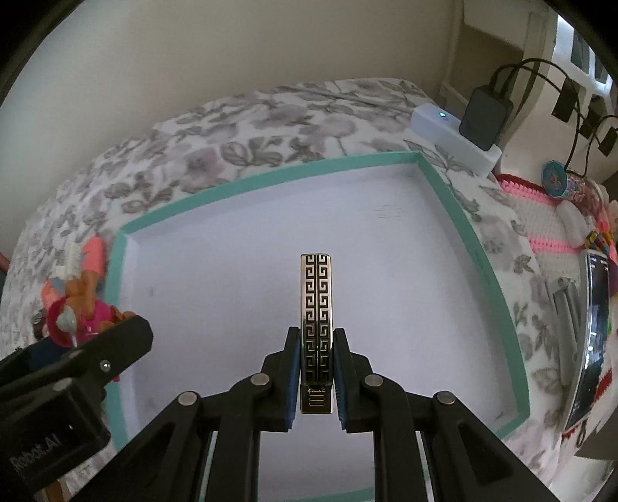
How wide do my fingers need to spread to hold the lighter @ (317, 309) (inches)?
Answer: Roughly 0.6 in.
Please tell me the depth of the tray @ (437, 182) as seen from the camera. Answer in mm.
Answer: Around 169 mm.
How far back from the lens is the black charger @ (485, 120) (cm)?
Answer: Looks like 15.4 cm.
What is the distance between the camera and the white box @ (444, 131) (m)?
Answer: Roughly 0.205 m.
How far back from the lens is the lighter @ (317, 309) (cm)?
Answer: 12.1 cm.
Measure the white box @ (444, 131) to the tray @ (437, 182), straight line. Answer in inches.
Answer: Best guess: 4.0 in.
